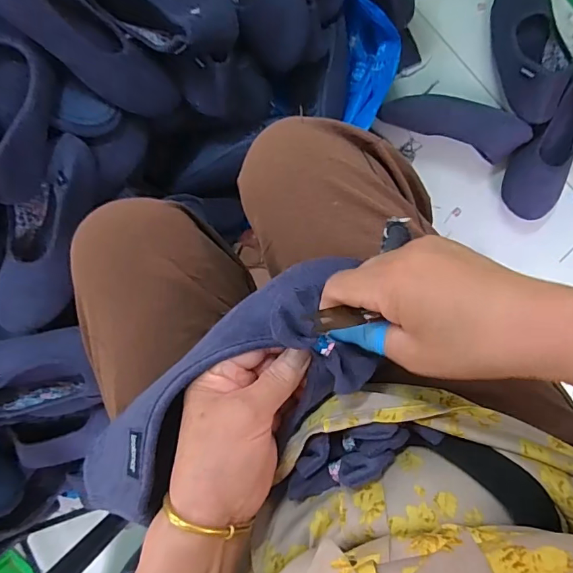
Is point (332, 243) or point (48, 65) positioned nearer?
point (332, 243)

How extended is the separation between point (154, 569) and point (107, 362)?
0.519 ft

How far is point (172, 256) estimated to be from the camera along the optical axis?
0.359m

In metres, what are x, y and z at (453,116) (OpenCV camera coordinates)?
(0.276, -0.272, 0.729)

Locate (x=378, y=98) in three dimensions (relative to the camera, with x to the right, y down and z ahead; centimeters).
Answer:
(15.4, -30.0, 74.1)

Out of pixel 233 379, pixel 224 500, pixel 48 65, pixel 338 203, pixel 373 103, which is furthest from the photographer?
pixel 373 103

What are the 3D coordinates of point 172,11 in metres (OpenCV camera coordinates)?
(-0.128, -0.320, 0.581)

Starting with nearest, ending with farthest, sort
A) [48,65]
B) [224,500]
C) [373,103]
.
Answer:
1. [224,500]
2. [48,65]
3. [373,103]

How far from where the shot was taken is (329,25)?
0.710 m

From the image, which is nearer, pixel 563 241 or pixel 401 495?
pixel 401 495

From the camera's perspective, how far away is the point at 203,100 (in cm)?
66.1

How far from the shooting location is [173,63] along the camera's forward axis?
25.14 inches

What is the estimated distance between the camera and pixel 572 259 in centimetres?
75.0

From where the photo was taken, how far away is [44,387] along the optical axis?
2.099ft

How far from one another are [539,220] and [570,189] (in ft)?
0.255

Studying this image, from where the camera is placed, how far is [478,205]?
0.765 m

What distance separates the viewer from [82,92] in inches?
25.24

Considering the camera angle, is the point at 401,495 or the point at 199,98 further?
the point at 199,98

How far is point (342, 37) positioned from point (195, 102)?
10.31 inches

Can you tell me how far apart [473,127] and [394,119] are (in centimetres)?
13.2

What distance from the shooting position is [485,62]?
76.8 centimetres

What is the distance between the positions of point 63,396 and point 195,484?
459 millimetres

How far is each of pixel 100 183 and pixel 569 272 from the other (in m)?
0.761
